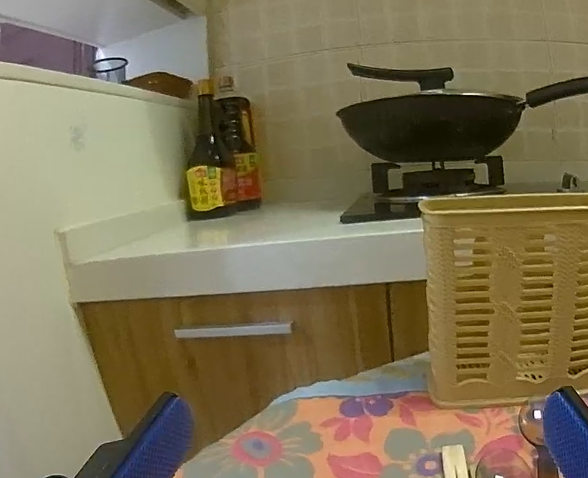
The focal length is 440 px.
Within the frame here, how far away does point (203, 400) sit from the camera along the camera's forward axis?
0.53 m

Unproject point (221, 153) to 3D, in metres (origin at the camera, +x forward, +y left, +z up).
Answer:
(0.833, 0.143, 0.165)

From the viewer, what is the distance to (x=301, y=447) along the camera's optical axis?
0.901 ft

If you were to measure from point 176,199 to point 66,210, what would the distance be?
0.32 m

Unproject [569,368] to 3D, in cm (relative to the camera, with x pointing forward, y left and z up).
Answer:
(26.4, -19.9, -9.4)

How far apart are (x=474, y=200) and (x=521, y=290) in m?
0.09

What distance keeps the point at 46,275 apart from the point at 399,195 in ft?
1.76

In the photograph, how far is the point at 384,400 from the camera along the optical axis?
0.32 meters

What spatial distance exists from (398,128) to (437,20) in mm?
497

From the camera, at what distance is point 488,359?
279mm

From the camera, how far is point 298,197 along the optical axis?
1.05 m

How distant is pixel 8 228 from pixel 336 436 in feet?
1.37

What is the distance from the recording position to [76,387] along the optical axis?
1.660 feet

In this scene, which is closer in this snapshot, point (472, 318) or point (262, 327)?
point (472, 318)

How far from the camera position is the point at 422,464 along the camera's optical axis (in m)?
0.24

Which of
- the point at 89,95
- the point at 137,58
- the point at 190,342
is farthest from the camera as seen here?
the point at 137,58

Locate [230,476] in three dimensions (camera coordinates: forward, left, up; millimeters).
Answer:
(251, 46, -150)

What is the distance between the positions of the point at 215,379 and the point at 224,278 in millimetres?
136

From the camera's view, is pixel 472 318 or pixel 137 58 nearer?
pixel 472 318

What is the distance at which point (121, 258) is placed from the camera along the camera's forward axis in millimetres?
498

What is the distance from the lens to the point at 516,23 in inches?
34.19

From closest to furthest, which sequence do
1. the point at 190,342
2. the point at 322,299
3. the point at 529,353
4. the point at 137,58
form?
the point at 529,353 < the point at 322,299 < the point at 190,342 < the point at 137,58

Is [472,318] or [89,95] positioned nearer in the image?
[472,318]
